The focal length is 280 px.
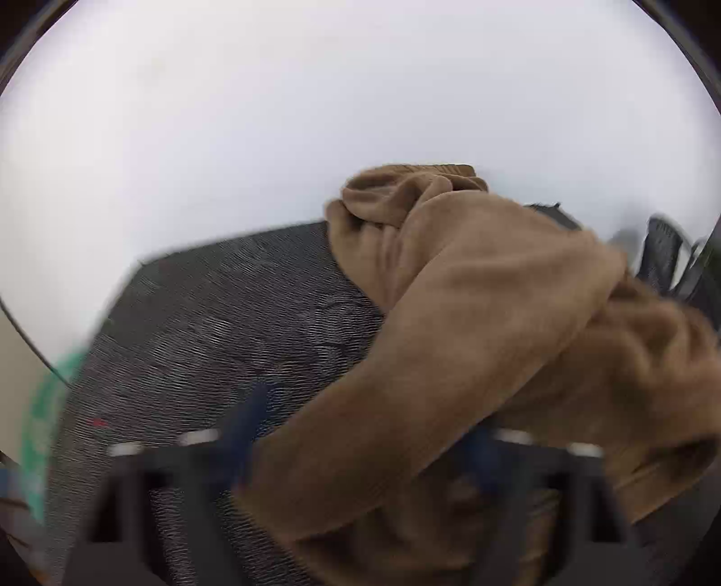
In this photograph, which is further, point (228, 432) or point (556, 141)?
point (556, 141)

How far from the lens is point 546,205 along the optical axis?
396mm

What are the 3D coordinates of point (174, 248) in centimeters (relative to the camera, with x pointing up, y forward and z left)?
(8.5, 35.0, 27.4)

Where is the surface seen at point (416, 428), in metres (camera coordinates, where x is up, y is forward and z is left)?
(-0.039, 0.079, -0.019)

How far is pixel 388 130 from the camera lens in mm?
304

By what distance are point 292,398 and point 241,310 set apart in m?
0.098

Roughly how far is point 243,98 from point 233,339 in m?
0.275

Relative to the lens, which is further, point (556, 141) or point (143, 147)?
point (556, 141)

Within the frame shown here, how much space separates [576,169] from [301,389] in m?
0.589

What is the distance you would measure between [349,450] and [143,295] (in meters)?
0.310

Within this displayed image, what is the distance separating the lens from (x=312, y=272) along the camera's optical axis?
0.840 ft

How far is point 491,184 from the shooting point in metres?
0.375

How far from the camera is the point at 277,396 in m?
0.167

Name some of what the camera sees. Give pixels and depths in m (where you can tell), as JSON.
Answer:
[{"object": "black patterned cloth", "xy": [225, 324], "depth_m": 0.213}, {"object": "brown fleece garment", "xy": [473, 315]}, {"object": "black mesh chair", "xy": [661, 253]}]

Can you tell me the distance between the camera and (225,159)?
0.289 meters

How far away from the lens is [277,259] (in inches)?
10.89

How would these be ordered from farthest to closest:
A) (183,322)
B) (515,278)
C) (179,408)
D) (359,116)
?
(359,116), (183,322), (179,408), (515,278)

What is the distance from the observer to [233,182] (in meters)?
0.313
